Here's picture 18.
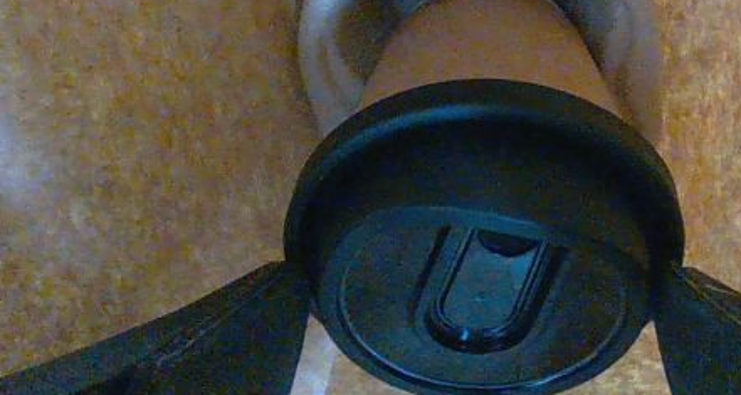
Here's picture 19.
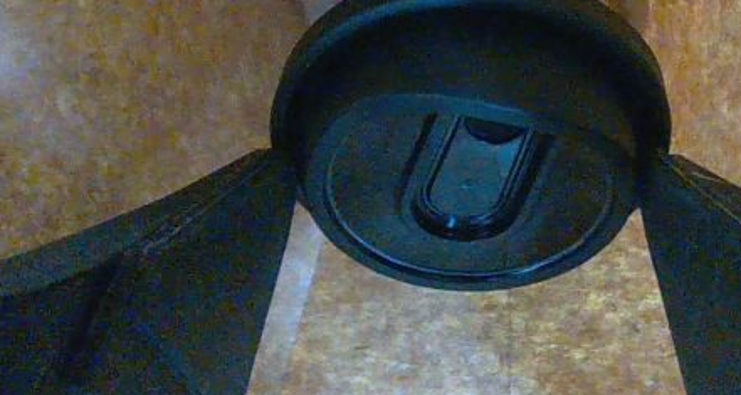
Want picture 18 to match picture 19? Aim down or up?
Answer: down
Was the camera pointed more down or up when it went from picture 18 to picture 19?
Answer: down
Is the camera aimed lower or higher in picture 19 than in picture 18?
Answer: lower
